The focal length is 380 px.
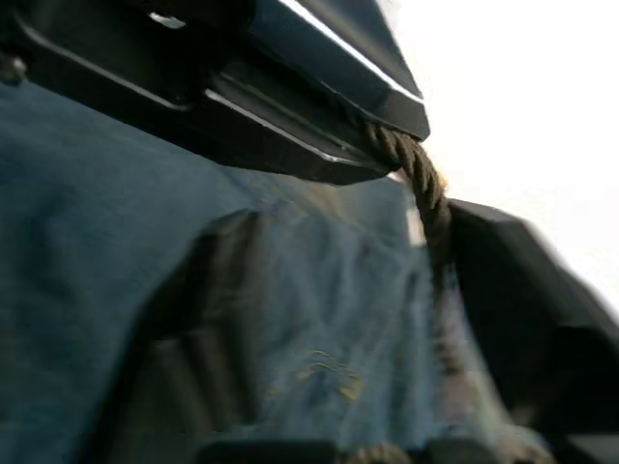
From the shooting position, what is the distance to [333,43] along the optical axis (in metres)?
0.059

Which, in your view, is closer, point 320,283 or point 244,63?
point 244,63

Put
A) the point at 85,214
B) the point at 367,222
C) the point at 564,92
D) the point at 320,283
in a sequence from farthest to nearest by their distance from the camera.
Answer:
the point at 564,92
the point at 367,222
the point at 320,283
the point at 85,214

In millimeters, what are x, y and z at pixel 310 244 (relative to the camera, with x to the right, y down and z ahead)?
(1, 14, 271)

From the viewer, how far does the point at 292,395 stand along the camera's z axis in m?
0.187

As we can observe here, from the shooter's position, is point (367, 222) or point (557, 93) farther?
point (557, 93)

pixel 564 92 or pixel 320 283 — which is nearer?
pixel 320 283

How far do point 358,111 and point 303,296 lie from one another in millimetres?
177

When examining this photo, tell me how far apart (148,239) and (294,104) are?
12.6 cm

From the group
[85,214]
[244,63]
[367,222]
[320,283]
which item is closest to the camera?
[244,63]

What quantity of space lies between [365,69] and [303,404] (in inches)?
6.76

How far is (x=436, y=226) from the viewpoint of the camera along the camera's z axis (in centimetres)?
9.1

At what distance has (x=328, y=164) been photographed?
74 mm

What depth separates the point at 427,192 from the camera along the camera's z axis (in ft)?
0.293

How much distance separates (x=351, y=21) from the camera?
0.204 ft

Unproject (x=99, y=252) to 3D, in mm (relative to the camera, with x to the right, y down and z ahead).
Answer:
(-85, 12, 152)

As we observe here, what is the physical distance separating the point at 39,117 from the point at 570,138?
1.925 feet

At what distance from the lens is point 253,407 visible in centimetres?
6.9

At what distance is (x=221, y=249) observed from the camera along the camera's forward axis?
0.240 feet

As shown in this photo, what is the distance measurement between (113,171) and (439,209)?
151 mm

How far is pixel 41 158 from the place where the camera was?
0.155 metres

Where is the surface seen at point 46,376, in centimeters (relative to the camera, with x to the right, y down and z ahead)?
(-8.2, 4.8, 11.7)

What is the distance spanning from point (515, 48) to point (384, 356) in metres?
0.472
